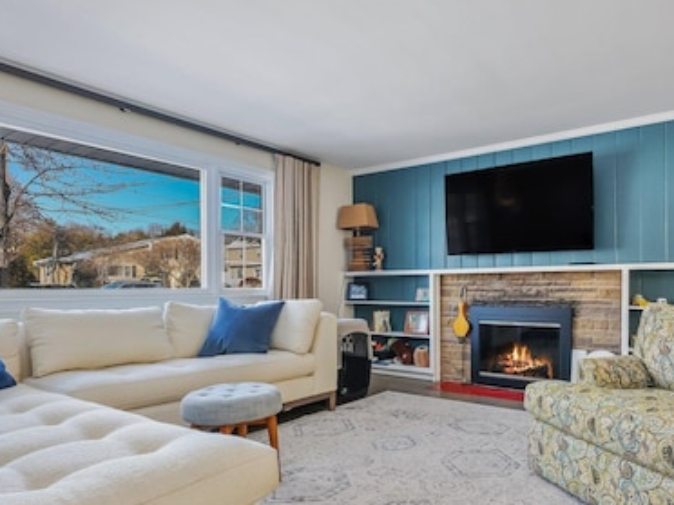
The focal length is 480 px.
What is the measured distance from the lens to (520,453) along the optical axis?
2.47m

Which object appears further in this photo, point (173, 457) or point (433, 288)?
point (433, 288)

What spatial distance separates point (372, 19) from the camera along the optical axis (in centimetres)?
245

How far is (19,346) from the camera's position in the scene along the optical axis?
274 cm

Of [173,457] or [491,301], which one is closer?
[173,457]

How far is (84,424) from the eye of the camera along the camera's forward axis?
1639mm

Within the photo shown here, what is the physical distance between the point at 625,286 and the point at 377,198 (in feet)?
9.22

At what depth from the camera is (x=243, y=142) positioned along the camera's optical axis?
14.9 feet

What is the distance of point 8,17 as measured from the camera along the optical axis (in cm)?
268

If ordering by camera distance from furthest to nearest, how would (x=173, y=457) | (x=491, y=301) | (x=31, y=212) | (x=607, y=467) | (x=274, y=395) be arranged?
1. (x=491, y=301)
2. (x=31, y=212)
3. (x=274, y=395)
4. (x=607, y=467)
5. (x=173, y=457)

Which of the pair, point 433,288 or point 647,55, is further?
point 433,288

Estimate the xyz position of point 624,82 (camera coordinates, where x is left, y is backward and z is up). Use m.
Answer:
(-1.89, -3.00, 1.10)

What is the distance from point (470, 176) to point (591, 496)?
10.7 feet

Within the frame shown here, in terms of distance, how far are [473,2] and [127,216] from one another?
2.96m

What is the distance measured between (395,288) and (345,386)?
1637 millimetres

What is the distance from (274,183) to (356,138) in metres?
0.93

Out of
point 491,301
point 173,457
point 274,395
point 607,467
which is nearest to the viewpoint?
point 173,457

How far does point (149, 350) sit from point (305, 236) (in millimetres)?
2171

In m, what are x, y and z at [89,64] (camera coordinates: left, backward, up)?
(1.45, -3.17, 1.11)

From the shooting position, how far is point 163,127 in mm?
4074

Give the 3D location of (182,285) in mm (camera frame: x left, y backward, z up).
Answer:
(1282, -4227, -301)

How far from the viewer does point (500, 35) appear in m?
2.53

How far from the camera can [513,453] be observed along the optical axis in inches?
97.6
